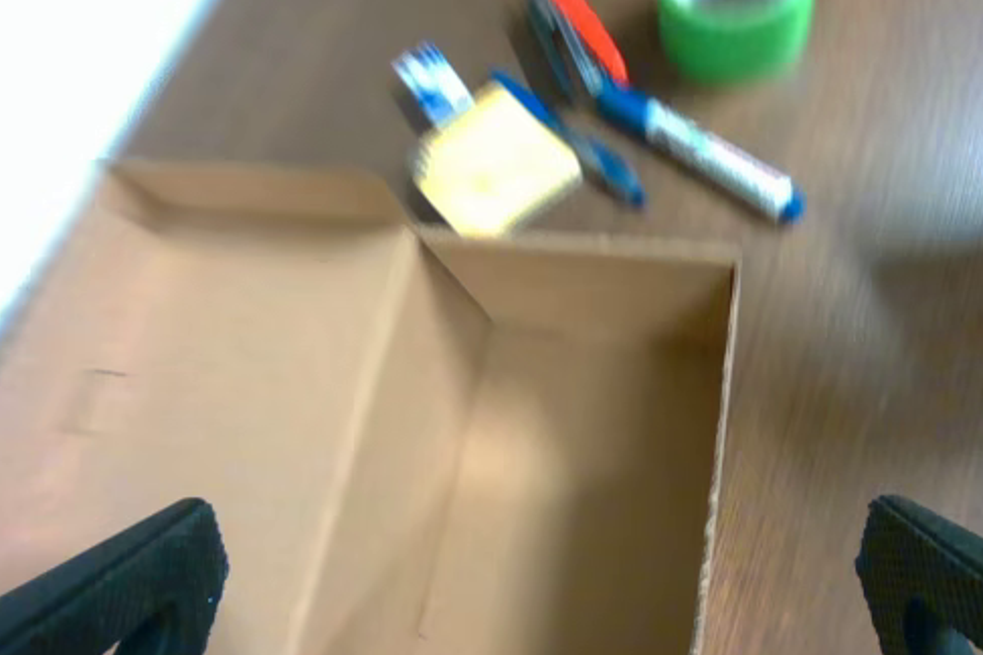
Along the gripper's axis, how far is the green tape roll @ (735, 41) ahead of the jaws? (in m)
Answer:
0.315 meters
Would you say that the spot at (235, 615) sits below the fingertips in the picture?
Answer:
yes
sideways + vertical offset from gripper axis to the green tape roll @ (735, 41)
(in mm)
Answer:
102 millimeters right / 41 millimeters up
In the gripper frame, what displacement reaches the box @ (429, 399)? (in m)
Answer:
0.055 meters left / 0.102 meters down / 0.180 meters forward
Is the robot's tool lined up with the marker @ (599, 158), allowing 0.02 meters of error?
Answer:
no
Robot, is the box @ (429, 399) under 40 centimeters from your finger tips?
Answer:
yes
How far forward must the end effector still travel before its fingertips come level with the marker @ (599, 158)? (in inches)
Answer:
12.2 inches
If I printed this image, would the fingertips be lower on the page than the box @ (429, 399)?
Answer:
yes
